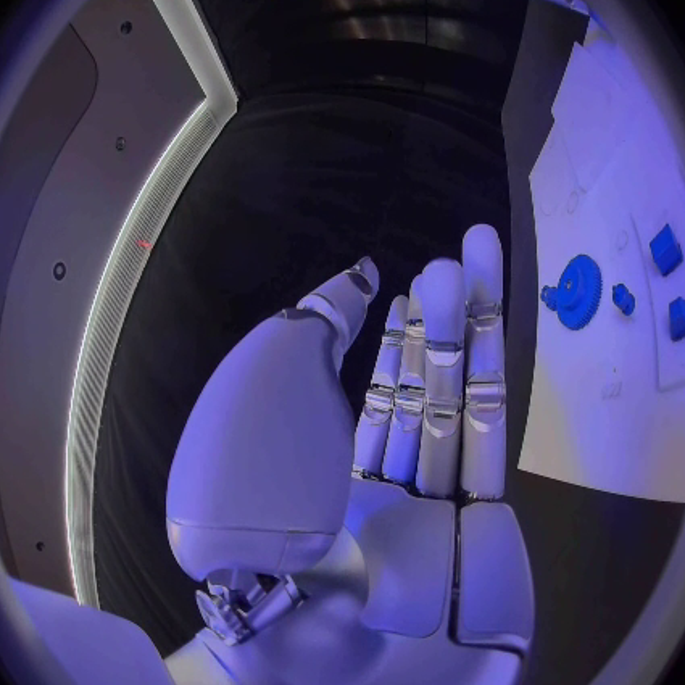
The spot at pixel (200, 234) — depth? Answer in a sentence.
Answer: It's about 88.6 centimetres away.
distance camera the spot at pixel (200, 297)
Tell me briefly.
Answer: 79.7 centimetres, roughly.
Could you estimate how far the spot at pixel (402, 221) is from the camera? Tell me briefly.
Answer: Depth: 70.0 centimetres.
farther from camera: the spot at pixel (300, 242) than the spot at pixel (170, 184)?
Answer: No
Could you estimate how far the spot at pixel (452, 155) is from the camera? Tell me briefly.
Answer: Around 72.4 centimetres.
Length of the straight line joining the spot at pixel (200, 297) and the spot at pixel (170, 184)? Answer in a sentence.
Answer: That's roughly 80.2 centimetres.
